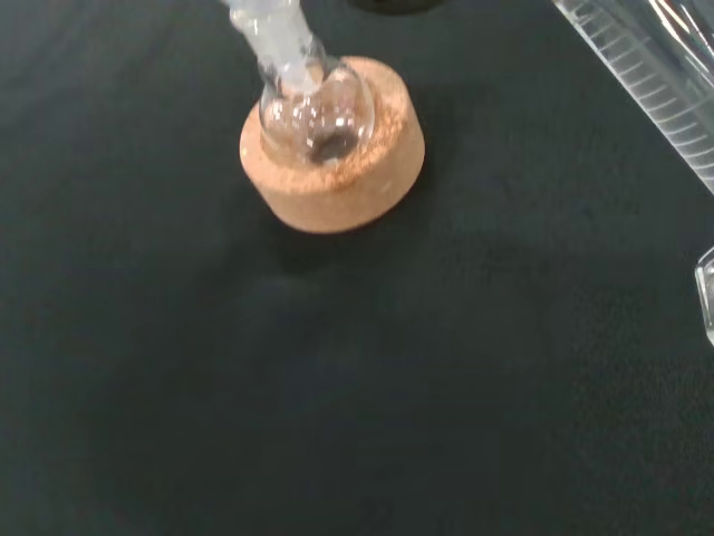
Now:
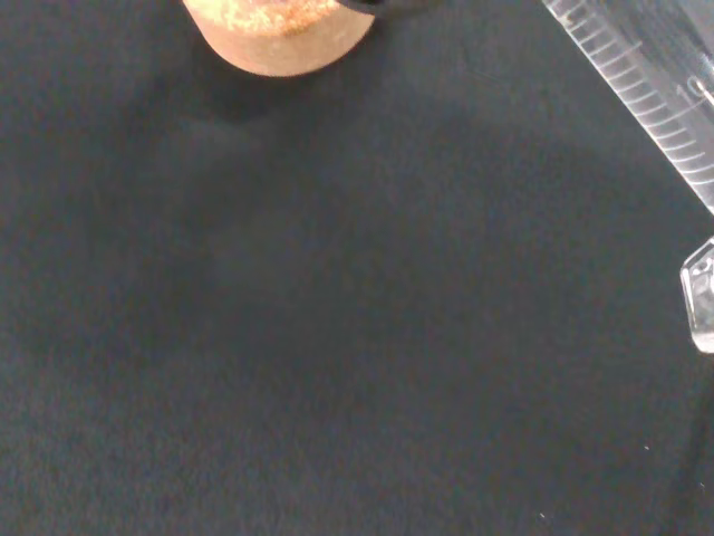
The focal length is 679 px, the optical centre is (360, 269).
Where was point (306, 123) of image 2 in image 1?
[362, 267]
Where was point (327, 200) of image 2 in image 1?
[385, 332]
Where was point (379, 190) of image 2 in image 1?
[435, 316]
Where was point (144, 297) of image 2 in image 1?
[214, 443]
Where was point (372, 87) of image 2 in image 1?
[420, 229]
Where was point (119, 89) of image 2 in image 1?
[201, 263]
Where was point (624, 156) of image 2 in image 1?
[679, 255]
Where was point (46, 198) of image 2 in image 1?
[133, 362]
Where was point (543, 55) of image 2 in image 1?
[580, 178]
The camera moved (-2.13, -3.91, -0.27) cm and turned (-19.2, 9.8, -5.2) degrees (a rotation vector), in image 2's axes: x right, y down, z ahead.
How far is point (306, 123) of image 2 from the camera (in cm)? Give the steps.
In image 1: (362, 267)
Lens distortion: small
With the camera's turn undone = (362, 267) rotated by (19.2, -9.8, 5.2) degrees = (252, 23)
Disparity in y = 23 - 123 = -100 px
Pixels from centre = 23 - 269 = -246 px
Depth = (focal length * move down - pixels from centre * move ahead) / disparity = (679 * (-3.91) - (-246) * (-0.27)) / (-100) = (-2654.89 - 66.42) / (-100) = -2721.31 / (-100) = 27.2 cm
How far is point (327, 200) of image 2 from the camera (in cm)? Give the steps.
In image 1: (385, 332)
Lens distortion: small
With the camera's turn undone = (385, 332) rotated by (19.2, -9.8, 5.2) degrees = (271, 97)
Disparity in y = 97 - 200 = -103 px
Pixels from centre = 97 - 269 = -172 px
Depth = (focal length * move down - pixels from centre * move ahead) / disparity = (679 * (-3.91) - (-172) * (-0.27)) / (-103) = (-2654.89 - 46.44) / (-103) = -2701.33 / (-103) = 26.2 cm
